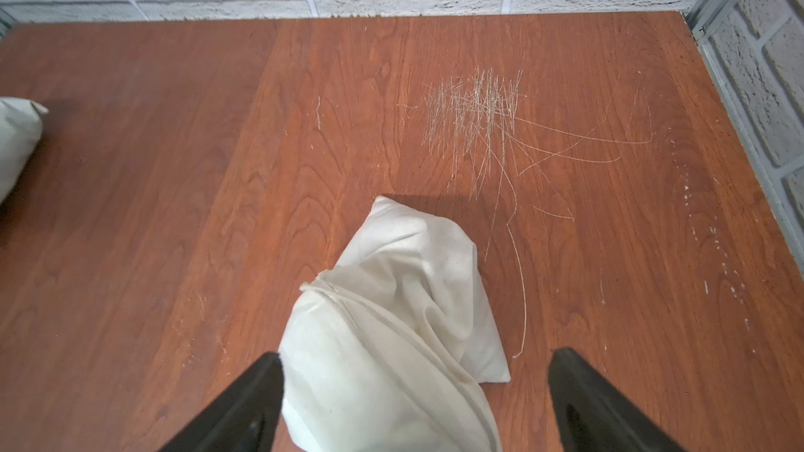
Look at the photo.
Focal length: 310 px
Operator: Looking at the gripper, is the cloth at pixel x=390, y=344 off to its left or its right?
Robot: Left
Operator: How much distance separates the camera from the cloth at pixel x=390, y=344 (cm)?
Robot: Approximately 18.6 centimeters
